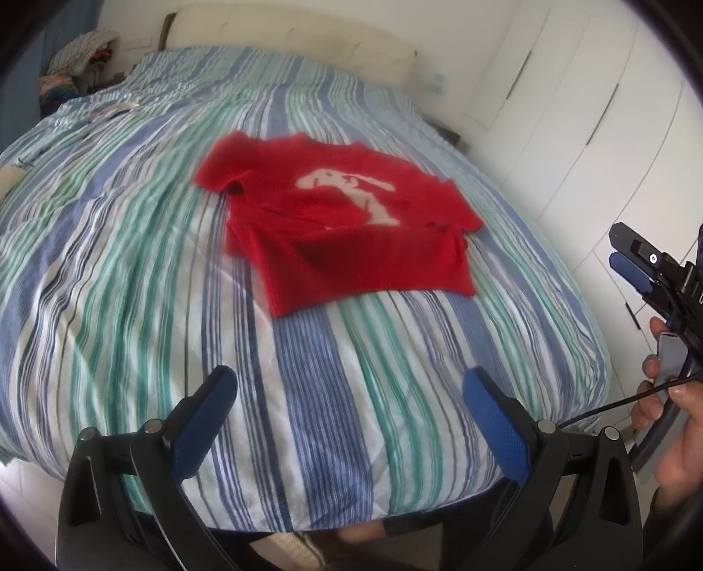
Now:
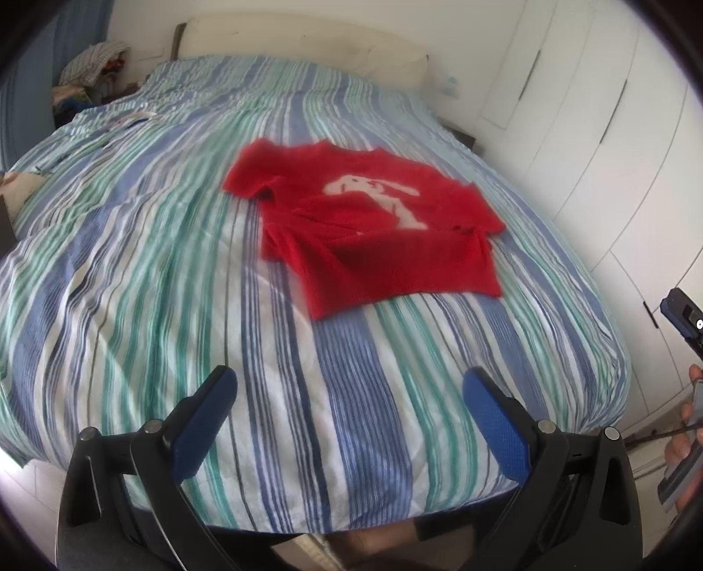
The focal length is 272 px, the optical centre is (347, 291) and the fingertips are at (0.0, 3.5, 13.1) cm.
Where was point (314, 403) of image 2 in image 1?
[271, 402]
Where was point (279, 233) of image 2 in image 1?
[242, 228]
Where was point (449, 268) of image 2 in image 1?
[420, 265]
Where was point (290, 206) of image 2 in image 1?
[259, 200]
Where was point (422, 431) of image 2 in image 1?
[383, 434]
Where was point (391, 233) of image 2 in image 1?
[361, 228]
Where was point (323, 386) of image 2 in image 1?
[280, 386]
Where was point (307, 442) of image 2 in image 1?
[263, 442]
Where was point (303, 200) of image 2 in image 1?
[273, 194]
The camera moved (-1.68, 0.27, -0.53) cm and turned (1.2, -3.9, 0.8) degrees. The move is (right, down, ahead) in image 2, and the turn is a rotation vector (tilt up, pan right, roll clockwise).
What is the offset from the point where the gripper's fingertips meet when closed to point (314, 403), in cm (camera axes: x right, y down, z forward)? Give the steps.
In image 1: (271, 402)
Lens distortion: too large to triangulate
Depth: about 18.2 cm
Right of the camera: about -2.3 cm
Down from the camera: about 8.0 cm
Offset = (right, down, depth) - fingertips = (-2.3, 8.0, 18.2) - (0.0, 3.5, 13.1) = (-2.3, 4.5, 5.1) cm
Between the fingers? no
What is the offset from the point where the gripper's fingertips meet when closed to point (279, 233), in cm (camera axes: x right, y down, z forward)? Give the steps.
In image 1: (242, 228)
Lens distortion: too large to triangulate
Depth: about 23.4 cm
Right of the camera: about -6.1 cm
Down from the camera: about -5.2 cm
Offset = (right, down, depth) - fingertips = (-6.1, -5.2, 23.4) - (0.0, 3.5, 13.1) = (-6.1, -8.7, 10.3) cm
Between the fingers? no
